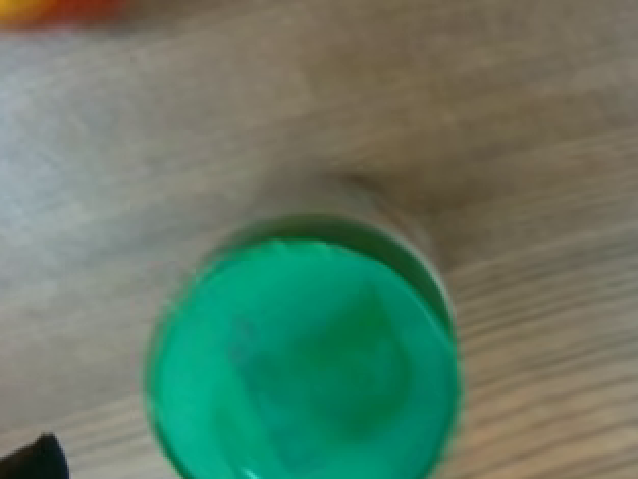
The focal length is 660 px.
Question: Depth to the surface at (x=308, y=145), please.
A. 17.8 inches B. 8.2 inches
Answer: B.

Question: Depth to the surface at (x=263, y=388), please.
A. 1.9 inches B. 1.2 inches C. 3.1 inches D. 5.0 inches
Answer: D.

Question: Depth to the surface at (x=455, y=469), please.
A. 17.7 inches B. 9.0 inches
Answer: B.

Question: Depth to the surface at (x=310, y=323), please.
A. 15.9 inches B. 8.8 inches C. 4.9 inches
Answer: C.

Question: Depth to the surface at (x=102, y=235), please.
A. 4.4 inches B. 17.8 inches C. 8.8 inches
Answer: C.

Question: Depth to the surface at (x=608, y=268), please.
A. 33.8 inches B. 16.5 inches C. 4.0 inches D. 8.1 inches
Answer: D.

